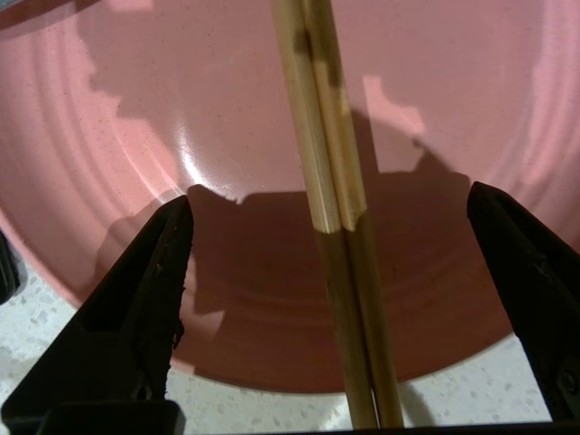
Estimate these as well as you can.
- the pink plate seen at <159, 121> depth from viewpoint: 13.5 cm.
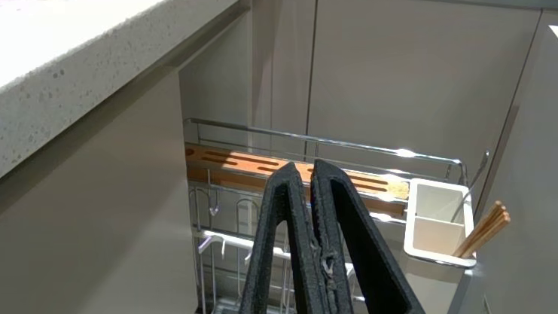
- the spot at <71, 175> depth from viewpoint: 31.9 cm.
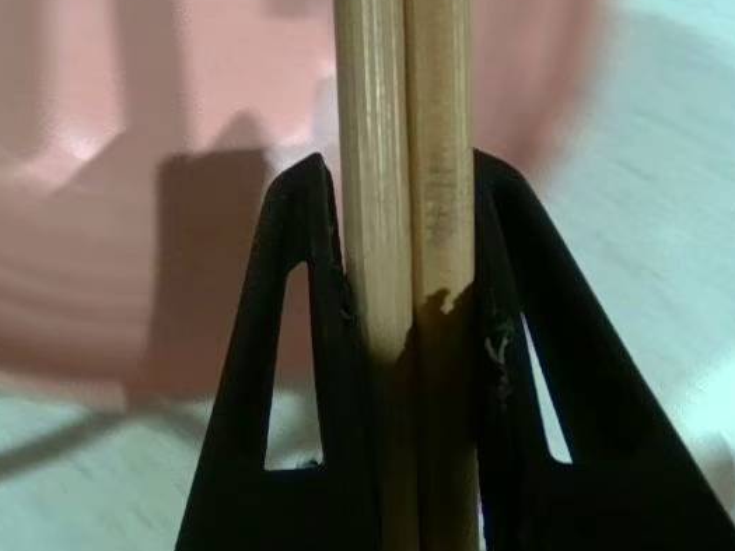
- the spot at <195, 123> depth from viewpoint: 20.0 cm.
